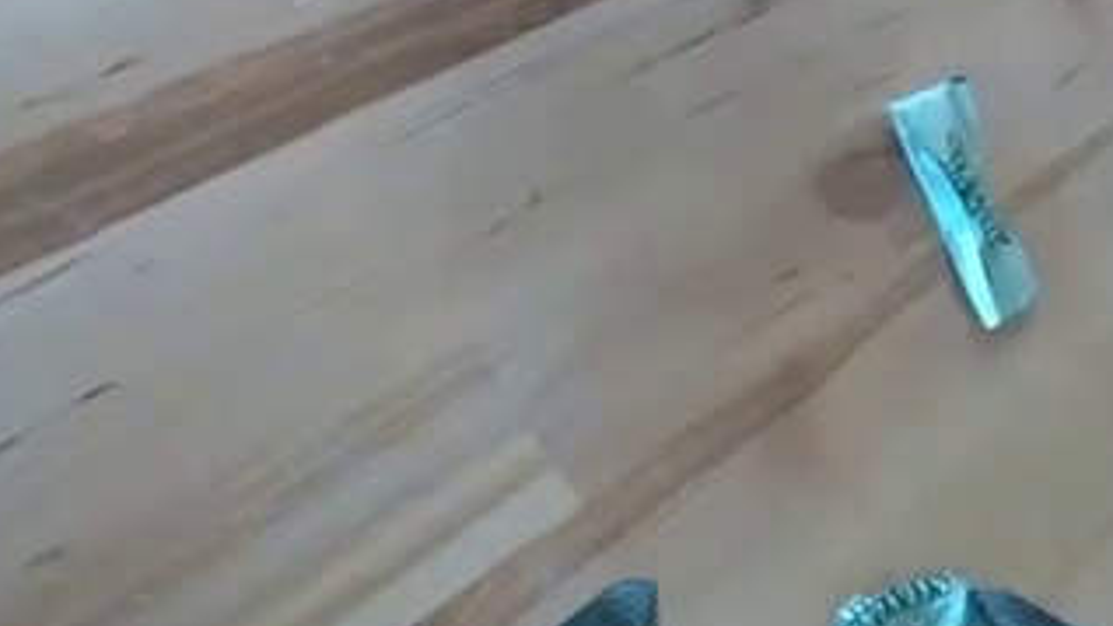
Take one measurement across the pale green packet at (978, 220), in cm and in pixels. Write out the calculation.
Physical size: about 6.2 cm
Edge pixels: (925, 92), (1018, 315)
Size in the image = sqrt((1018 - 925)^2 + (315 - 92)^2) = 242 px
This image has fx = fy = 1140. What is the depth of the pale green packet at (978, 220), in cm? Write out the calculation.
Distance = focal length * physical size / size in the image = 1140 * 6.2 / 242 = 29.2 cm
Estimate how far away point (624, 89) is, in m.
0.249
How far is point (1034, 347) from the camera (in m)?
0.298
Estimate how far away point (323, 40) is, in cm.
21.7
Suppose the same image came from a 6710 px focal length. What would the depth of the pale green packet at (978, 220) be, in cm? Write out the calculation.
Distance = focal length * physical size / size in the image = 6710 * 6.2 / 242 = 171.9 cm
